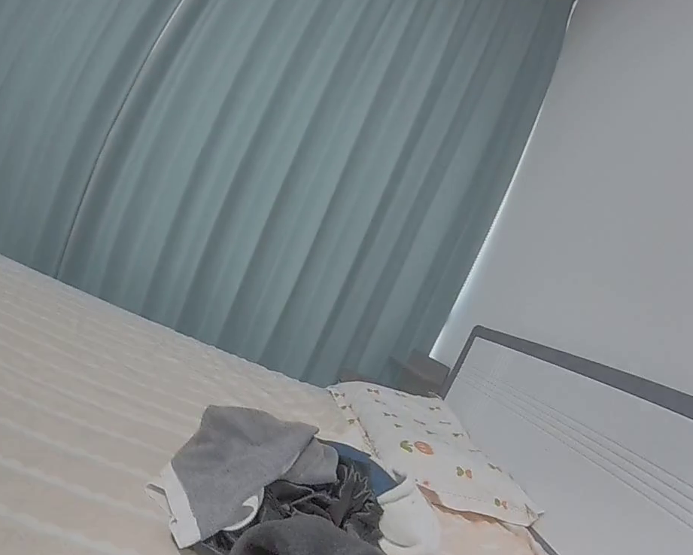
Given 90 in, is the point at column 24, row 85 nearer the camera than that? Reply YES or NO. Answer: YES
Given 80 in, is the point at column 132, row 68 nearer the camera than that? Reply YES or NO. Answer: YES
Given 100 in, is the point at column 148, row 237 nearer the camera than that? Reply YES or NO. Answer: YES
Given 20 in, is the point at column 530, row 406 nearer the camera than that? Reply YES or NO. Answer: NO
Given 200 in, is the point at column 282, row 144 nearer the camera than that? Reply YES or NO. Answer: YES
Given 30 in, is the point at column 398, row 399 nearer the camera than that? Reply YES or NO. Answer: NO
